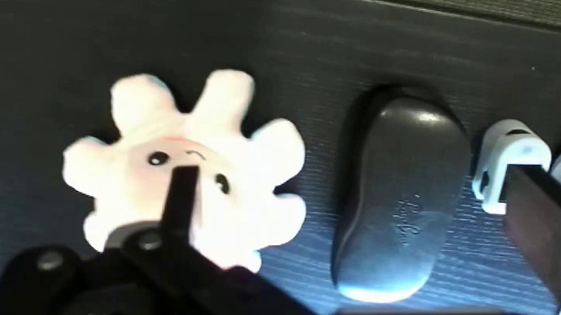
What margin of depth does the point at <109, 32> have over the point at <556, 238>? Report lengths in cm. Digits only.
22.9
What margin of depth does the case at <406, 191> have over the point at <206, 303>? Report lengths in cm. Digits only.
31.2
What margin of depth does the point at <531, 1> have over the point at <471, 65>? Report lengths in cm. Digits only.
71.9
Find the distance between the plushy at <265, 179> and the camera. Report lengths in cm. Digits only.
39.8
